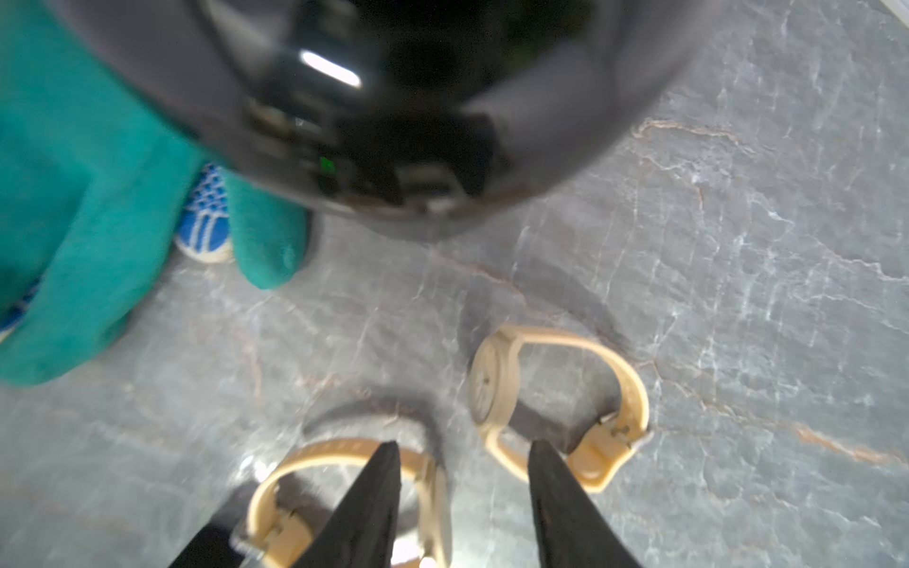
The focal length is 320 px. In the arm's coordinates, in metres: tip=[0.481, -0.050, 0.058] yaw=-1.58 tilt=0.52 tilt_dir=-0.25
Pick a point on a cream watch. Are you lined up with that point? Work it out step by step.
Cream watch: pixel (610, 442)
Going straight down, the gripper lands at: (444, 408)
Offset right in the image ≈ 0.067 m
Offset up in the image ≈ -0.011 m
Image right, in the arm's axes = (cos(yaw), sin(yaw)) = (cos(-1.58), sin(-1.58)) = (-0.009, -1.000)
Image up, in the arm's axes = (-sin(yaw), cos(yaw)) = (1.000, -0.009)
Move = offset right × image right + offset up × image up = 0.067 × (-0.009, -1.000) + (-0.011) × (1.000, -0.009) = (-0.012, -0.067) m
New position = tip + move = (0.481, -0.050) + (-0.012, -0.067) = (0.469, -0.117) m
Distance to move = √((-0.012)² + (-0.067)²) = 0.068 m
Lined up (within 0.02 m)? 0.068 ≥ 0.02, so no
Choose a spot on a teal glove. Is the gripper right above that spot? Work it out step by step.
Teal glove: pixel (99, 170)
Going straight down, the gripper lands at: (444, 408)
Offset right in the image ≈ -0.121 m
Offset up in the image ≈ 0.086 m
Image right, in the arm's axes = (cos(yaw), sin(yaw)) = (cos(-1.58), sin(-1.58)) = (-0.009, -1.000)
Image up, in the arm's axes = (-sin(yaw), cos(yaw)) = (1.000, -0.009)
Move = offset right × image right + offset up × image up = -0.121 × (-0.009, -1.000) + 0.086 × (1.000, -0.009) = (0.087, 0.120) m
New position = tip + move = (0.481, -0.050) + (0.087, 0.120) = (0.568, 0.070) m
Distance to move = √(0.087² + 0.120²) = 0.148 m
Lined up (within 0.02 m)? 0.148 ≥ 0.02, so no
